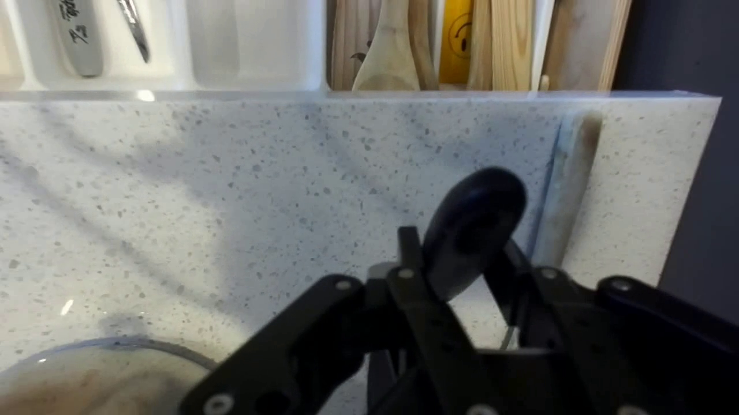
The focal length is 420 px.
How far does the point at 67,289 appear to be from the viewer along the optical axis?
0.721 ft

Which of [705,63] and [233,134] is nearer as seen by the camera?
[233,134]

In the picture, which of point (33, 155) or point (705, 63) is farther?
point (705, 63)

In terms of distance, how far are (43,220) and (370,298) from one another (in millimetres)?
178

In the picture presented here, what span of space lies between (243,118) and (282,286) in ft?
0.334

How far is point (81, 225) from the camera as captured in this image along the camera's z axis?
20.9 centimetres

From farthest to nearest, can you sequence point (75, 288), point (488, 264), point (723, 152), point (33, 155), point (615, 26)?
point (615, 26)
point (723, 152)
point (75, 288)
point (33, 155)
point (488, 264)

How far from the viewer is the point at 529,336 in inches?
4.83

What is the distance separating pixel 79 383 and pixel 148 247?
2.92 inches

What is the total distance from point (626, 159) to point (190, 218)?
0.271 metres

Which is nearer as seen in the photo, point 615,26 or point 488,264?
point 488,264

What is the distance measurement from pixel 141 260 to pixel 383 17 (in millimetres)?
227

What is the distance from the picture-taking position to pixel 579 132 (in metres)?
0.255

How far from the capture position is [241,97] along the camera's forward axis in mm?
209

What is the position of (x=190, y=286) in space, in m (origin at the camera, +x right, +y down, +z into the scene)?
(-0.102, 0.043, 0.238)

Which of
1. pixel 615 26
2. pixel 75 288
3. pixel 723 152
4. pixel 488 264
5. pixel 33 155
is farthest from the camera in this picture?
pixel 615 26

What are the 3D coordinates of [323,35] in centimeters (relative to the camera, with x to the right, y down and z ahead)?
(-3.6, -12.8, 31.0)

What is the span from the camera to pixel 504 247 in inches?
5.74

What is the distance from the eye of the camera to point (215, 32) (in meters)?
0.325

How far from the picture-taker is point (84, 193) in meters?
0.204

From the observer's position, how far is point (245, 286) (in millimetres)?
247

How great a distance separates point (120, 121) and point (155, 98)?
18 millimetres

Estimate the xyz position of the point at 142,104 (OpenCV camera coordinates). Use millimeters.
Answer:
(-106, -49, 195)
